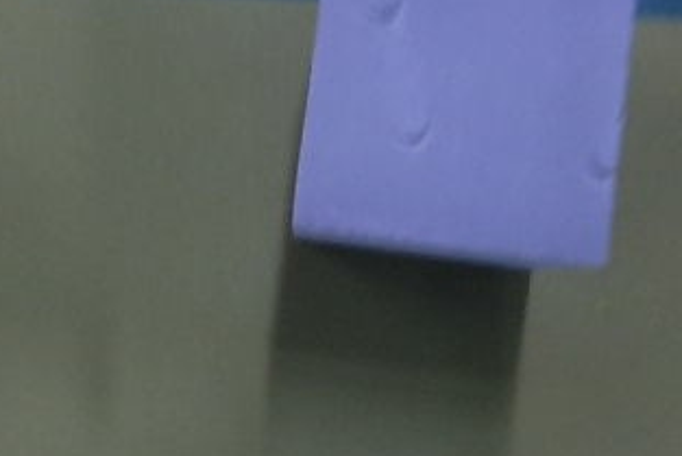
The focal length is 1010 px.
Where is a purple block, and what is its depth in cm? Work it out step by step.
Position in the image: (465, 92)
Opposite edges: (310, 76), (624, 115)
Span in pixels = √((624 - 310)² + (115 - 76)²) = 316 px
Physical span ≈ 6.6 cm
Distance from the camera = focal length · physical span / span in pixels = 1010 · 6.6 / 316 = 21.1 cm
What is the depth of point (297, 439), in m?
0.27
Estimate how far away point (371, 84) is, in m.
0.21
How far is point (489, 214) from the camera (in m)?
0.21
